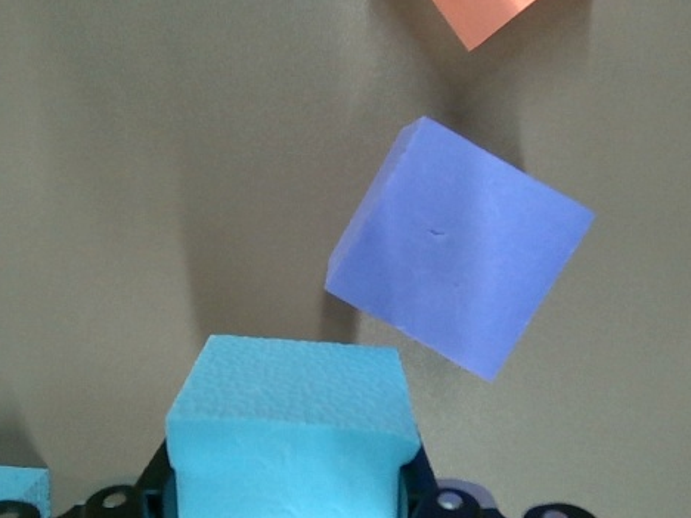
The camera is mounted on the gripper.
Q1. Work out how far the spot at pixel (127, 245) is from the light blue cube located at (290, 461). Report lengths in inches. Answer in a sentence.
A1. Going straight from the spot at pixel (127, 245) to the light blue cube located at (290, 461) covers 5.4in.

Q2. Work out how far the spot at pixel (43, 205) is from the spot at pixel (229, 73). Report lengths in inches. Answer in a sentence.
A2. Going straight from the spot at pixel (43, 205) to the spot at pixel (229, 73) covers 3.7in.

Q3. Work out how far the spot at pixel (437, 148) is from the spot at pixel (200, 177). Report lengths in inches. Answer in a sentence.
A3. Going straight from the spot at pixel (437, 148) to the spot at pixel (200, 177) covers 4.1in.

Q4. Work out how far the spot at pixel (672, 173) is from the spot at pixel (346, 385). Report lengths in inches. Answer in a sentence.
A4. Going straight from the spot at pixel (672, 173) to the spot at pixel (346, 385) covers 6.6in.

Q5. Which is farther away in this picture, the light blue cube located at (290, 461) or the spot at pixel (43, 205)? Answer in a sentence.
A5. Checking the light blue cube located at (290, 461) against the spot at pixel (43, 205), the farther from the camera turns out to be the spot at pixel (43, 205).

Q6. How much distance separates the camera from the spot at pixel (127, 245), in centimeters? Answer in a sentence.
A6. In camera coordinates, the spot at pixel (127, 245) has a depth of 23.1cm.

